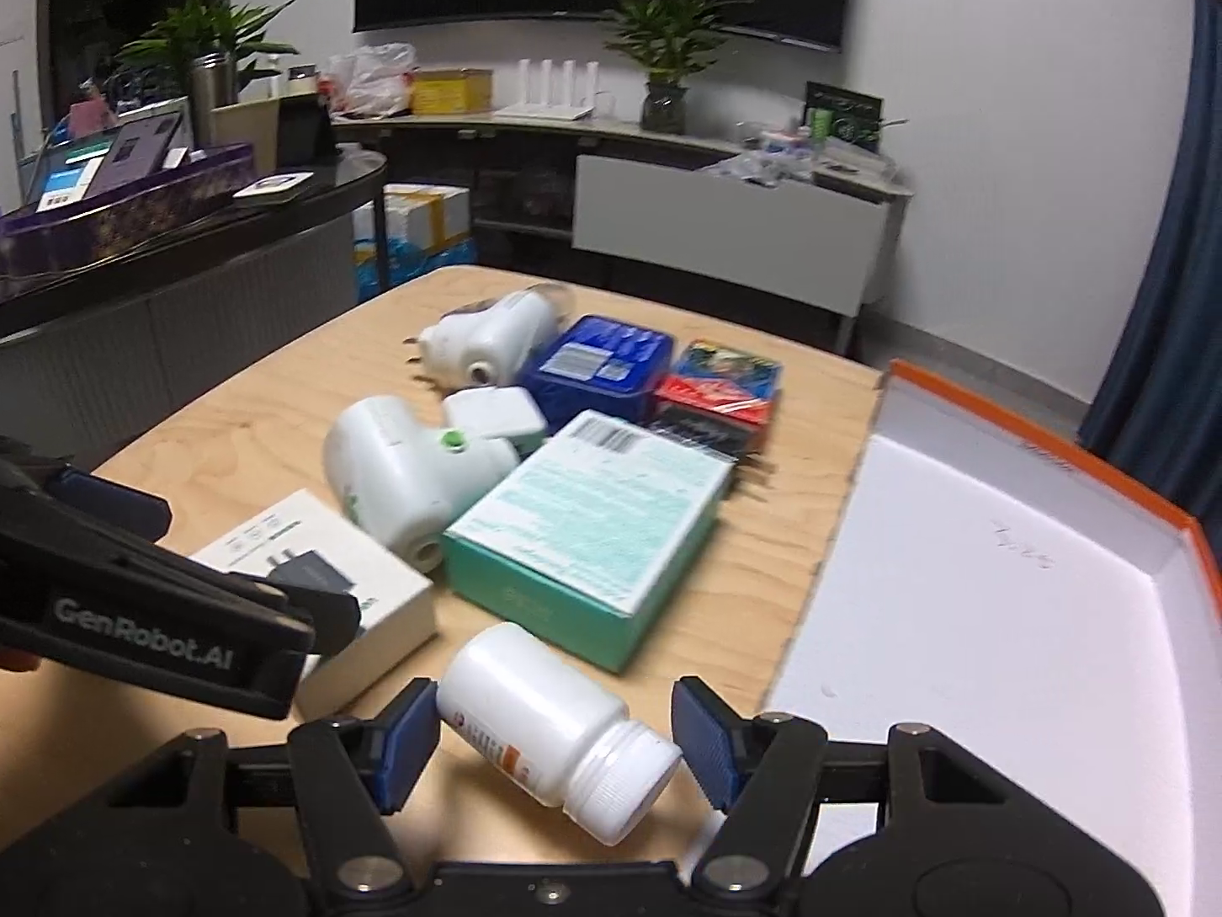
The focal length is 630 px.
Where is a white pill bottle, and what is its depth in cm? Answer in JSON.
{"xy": [541, 720], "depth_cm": 12.2}
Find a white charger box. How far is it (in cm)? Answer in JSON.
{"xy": [298, 541], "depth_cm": 20.1}
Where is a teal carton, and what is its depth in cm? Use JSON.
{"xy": [579, 548], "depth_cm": 20.1}
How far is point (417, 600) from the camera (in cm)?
19.0
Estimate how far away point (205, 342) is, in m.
0.54
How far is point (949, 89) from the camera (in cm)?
93.3
